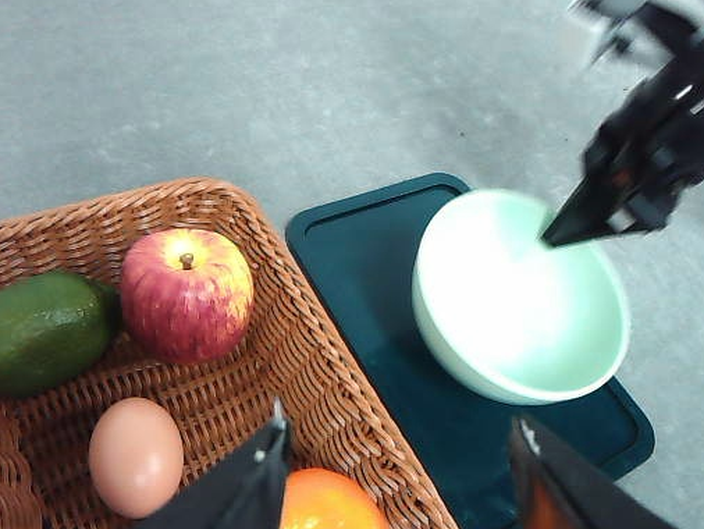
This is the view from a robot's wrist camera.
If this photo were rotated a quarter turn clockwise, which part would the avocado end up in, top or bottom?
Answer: Top.
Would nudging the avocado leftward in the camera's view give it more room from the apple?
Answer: Yes.
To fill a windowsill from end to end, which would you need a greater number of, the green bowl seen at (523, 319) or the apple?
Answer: The apple.
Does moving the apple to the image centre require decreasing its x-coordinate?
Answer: No.
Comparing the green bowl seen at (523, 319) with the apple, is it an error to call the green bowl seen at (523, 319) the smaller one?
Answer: Yes.
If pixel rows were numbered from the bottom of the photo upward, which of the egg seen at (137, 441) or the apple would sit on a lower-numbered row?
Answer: The egg.
